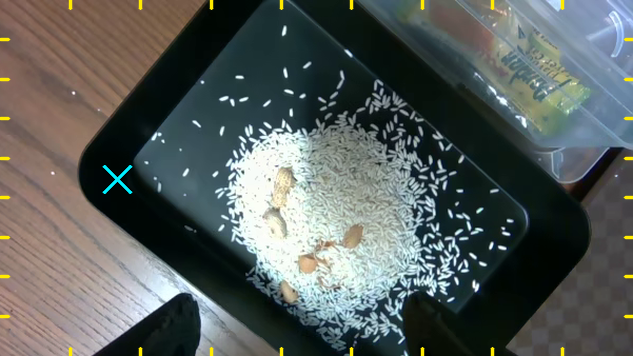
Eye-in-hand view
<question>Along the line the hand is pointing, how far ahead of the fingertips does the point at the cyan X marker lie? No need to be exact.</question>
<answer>The point at the cyan X marker lies ahead of the gripper tips, along the gripper axis, by 13 centimeters.</answer>
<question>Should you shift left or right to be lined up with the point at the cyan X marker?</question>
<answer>Relative to my fingers, the point at the cyan X marker is on my left.</answer>
